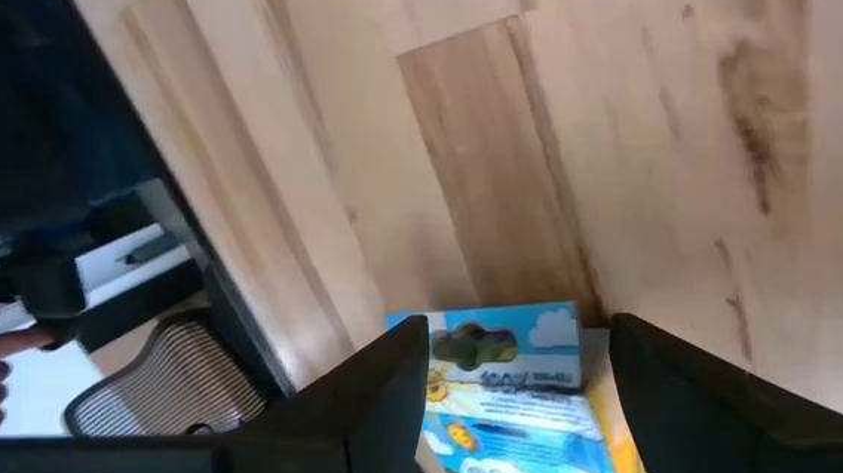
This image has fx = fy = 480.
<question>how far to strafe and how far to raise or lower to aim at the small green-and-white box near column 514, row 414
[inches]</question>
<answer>0.1 to the left, 1.0 down</answer>
